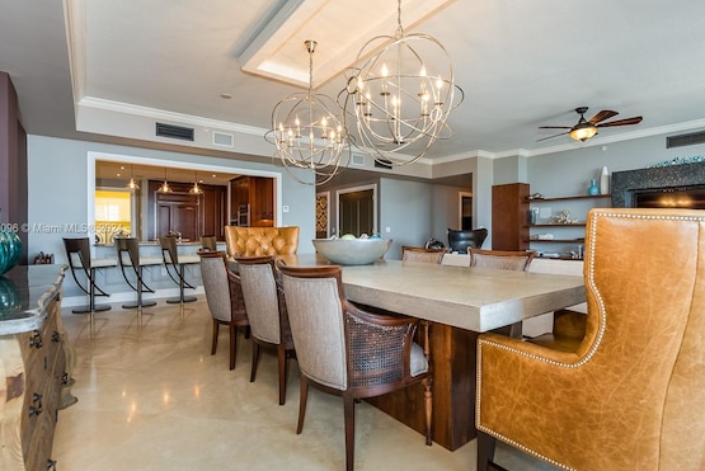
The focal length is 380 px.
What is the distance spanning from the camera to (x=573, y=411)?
3.78 feet

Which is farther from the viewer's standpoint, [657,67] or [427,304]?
[657,67]

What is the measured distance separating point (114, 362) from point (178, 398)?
1.01 meters

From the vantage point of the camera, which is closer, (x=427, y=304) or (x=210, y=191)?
(x=427, y=304)

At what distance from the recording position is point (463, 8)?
102 inches

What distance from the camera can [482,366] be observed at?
140 cm

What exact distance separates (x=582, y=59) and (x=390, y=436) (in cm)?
353

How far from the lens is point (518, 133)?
5.85 m

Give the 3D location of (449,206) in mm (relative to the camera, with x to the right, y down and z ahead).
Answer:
(2511, -754, 9598)

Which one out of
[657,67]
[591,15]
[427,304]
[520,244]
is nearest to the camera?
[427,304]

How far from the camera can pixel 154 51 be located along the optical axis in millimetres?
3298

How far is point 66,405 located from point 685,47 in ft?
17.3

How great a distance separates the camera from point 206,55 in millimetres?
3370

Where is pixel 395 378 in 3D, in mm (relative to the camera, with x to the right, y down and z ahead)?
(197, 645, 1692)

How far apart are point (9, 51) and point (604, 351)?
3793mm

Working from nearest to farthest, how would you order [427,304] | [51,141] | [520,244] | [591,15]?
[427,304]
[591,15]
[51,141]
[520,244]

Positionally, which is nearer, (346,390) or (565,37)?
(346,390)

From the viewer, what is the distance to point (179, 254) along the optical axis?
20.4 feet

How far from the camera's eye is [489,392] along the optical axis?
54.7 inches

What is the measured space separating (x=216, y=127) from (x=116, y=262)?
2.24m

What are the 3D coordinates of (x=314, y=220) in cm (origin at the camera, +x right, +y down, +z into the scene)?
(-66, -27, 670)

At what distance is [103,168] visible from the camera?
26.2 feet

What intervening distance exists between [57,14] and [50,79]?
123 centimetres
